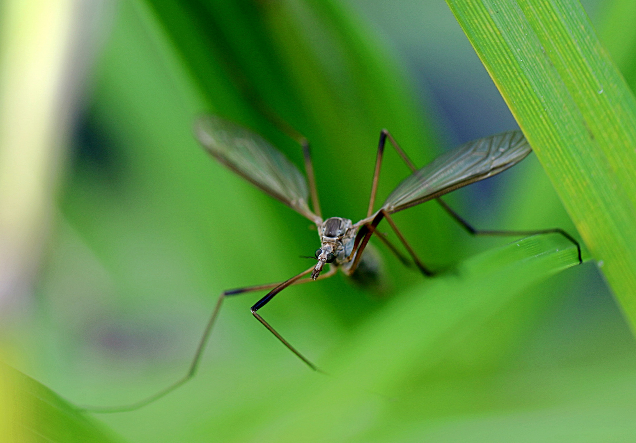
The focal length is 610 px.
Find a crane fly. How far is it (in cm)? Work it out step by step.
Location: (342, 229)
Edge pixels: (83, 409), (529, 149)
Span in pixels = sqrt((529 - 83)**2 + (409 - 149)**2) = 516 px
True span ~ 4.8 cm
Depth = focal length * true span / span in pixels = 610 * 4.8 / 516 = 5.7 cm
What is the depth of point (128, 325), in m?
0.07
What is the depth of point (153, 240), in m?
0.07
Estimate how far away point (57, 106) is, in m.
0.06
